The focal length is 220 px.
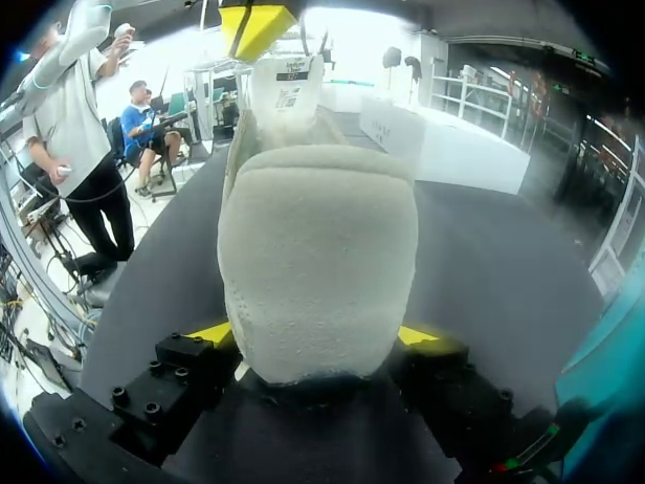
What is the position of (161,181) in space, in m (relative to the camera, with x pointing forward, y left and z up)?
(2.046, 1.897, 0.723)

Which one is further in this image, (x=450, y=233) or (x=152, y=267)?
(x=450, y=233)

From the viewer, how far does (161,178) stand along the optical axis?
2.096 meters

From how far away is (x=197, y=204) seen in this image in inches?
9.72

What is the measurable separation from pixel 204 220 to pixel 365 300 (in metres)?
0.217

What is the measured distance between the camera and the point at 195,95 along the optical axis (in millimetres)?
1410

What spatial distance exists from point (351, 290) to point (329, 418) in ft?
0.279

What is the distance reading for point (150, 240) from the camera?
19.3cm

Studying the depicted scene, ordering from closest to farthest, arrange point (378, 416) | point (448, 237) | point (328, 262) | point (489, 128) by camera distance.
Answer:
point (328, 262), point (378, 416), point (448, 237), point (489, 128)

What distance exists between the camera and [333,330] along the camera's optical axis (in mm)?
64

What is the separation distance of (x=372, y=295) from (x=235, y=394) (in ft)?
0.329

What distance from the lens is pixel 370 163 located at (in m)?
0.057

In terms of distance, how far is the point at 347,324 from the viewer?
64 millimetres

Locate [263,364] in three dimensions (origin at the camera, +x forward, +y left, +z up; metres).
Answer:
(0.070, 0.021, -0.044)

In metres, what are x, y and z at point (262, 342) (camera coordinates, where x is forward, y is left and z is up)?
(0.066, 0.020, -0.033)

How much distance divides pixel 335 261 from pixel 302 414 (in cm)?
9.4

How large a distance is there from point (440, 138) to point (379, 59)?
14.932 feet

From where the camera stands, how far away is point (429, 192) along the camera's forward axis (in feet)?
0.947

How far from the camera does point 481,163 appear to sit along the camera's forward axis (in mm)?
296

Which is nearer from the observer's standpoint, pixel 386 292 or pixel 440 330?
pixel 386 292

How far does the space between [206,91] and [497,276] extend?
7.845 feet

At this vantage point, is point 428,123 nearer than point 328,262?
No

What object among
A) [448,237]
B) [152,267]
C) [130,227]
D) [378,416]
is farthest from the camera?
[130,227]
